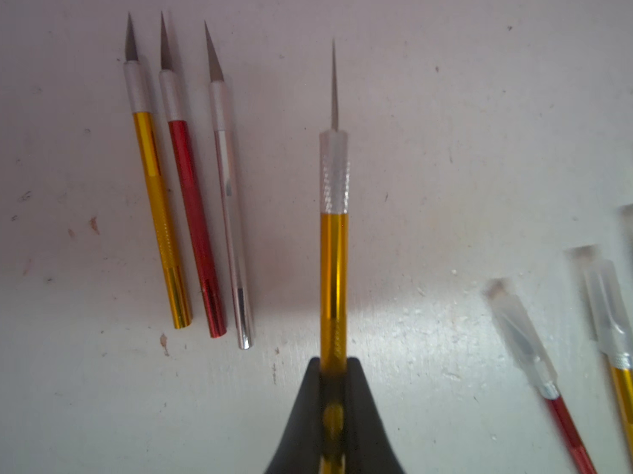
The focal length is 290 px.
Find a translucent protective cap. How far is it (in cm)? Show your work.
Pixel: (615, 340)
Edge pixels: (594, 260), (622, 368)
Span in the image = √((622 - 594)² + (368 - 260)²) = 112 px
Real span ≈ 5.2 cm
Distance = focal length × real span / span in the image = 290 × 5.2 / 112 = 13.5 cm
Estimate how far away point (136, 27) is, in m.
0.128
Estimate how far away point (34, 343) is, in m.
0.141
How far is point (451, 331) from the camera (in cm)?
13.7
